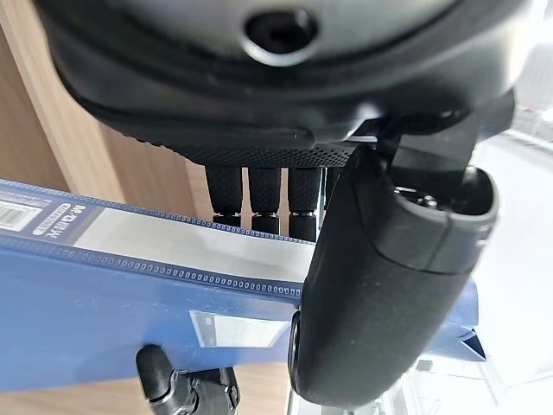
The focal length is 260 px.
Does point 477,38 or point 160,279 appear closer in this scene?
point 477,38

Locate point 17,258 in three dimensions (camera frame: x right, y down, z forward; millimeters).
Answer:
(-107, 16, 103)

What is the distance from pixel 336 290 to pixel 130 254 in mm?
84

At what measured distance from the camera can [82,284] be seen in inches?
4.40

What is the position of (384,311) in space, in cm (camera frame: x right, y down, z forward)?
(2.7, 2.7, 7.5)

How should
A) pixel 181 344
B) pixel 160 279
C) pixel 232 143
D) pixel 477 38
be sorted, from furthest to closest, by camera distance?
pixel 181 344 > pixel 160 279 > pixel 232 143 > pixel 477 38

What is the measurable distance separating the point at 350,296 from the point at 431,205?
0.108 ft

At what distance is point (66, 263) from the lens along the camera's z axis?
0.106 m

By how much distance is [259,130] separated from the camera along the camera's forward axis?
0.061 meters

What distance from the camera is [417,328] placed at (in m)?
0.077

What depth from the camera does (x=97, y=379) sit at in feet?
0.622

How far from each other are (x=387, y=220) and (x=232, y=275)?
70 millimetres

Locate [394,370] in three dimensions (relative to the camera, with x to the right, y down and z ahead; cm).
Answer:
(3.3, 4.8, 8.3)

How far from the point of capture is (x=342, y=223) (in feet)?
0.232

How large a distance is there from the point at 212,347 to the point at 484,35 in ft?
0.549

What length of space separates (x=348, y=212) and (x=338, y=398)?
0.223 feet

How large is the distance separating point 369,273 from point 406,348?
31mm

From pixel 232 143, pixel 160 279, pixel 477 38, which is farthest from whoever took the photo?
pixel 160 279

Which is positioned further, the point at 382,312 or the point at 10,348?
the point at 10,348

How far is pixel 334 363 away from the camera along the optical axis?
8.0 centimetres

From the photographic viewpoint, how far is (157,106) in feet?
0.171

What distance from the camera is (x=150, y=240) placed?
0.111m

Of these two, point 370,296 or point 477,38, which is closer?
point 477,38
